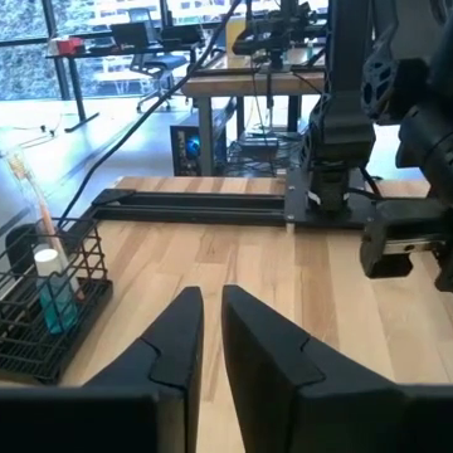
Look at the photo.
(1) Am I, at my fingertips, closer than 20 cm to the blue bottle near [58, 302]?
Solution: No.
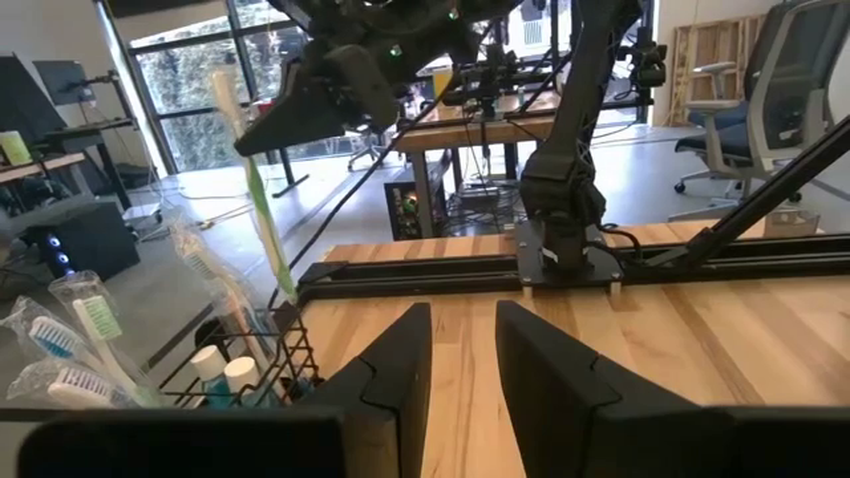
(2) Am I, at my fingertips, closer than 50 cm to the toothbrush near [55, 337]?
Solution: Yes.
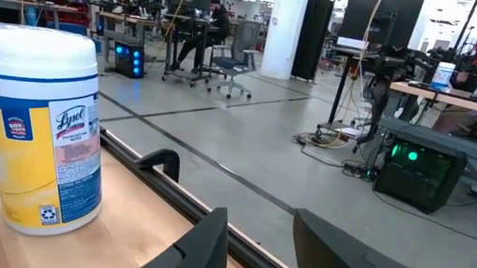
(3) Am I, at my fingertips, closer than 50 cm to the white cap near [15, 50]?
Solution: Yes.
